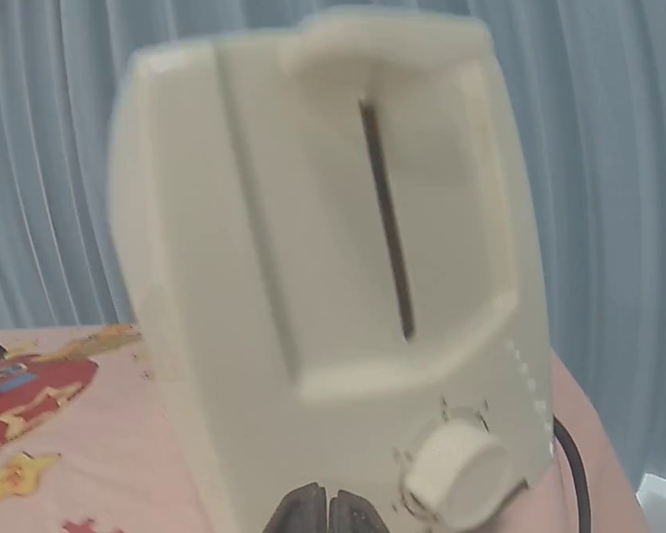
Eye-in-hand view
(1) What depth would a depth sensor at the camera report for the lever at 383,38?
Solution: 0.094 metres
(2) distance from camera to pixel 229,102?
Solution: 0.082 metres
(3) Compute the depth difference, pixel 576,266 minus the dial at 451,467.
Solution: 0.685 metres
